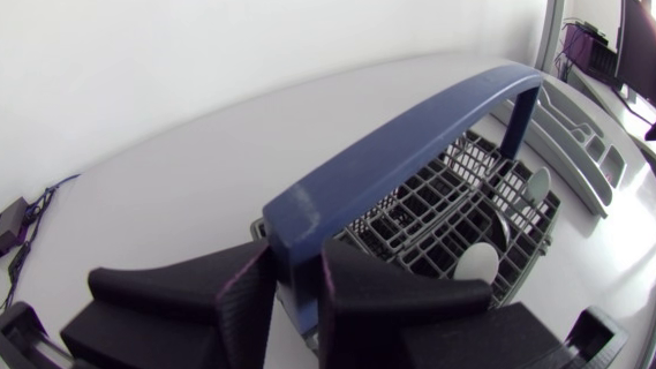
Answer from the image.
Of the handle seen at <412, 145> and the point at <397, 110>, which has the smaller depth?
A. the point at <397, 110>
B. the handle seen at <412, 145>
B.
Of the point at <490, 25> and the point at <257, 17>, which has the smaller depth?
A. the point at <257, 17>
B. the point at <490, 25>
A.
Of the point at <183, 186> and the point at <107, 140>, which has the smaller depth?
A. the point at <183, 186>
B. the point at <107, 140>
A.
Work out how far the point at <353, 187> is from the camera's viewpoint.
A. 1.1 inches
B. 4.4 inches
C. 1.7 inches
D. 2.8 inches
D.
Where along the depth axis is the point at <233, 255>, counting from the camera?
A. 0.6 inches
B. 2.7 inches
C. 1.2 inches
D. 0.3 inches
B.
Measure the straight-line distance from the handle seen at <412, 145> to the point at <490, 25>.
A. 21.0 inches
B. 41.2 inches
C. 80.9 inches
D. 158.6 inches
B.
